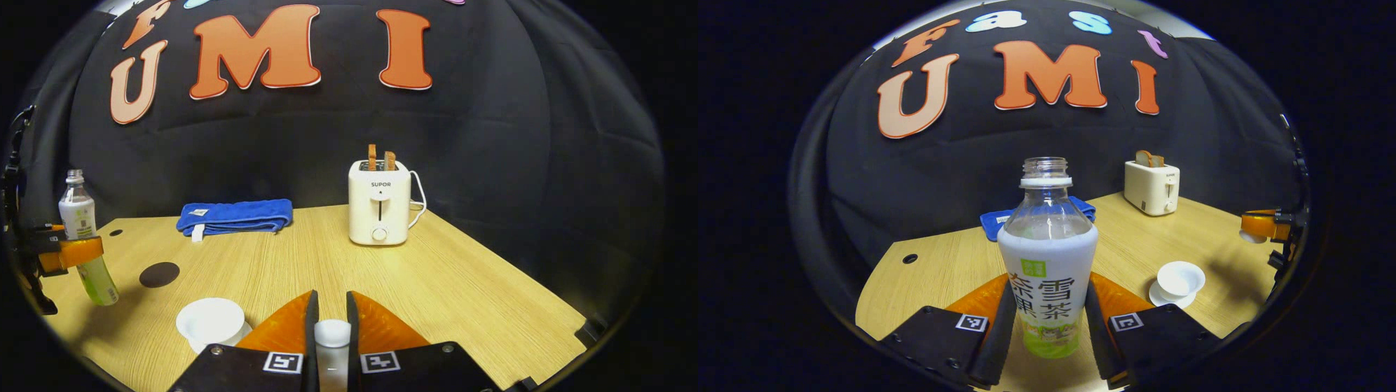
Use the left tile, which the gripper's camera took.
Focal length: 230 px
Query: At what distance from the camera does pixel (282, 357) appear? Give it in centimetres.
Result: 5.9
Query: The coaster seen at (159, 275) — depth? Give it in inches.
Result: 11.9
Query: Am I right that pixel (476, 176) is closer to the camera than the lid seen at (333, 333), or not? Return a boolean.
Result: false
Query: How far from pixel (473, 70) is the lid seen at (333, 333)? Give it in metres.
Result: 0.843
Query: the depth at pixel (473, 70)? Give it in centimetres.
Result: 55.5
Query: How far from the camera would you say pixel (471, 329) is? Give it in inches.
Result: 8.2
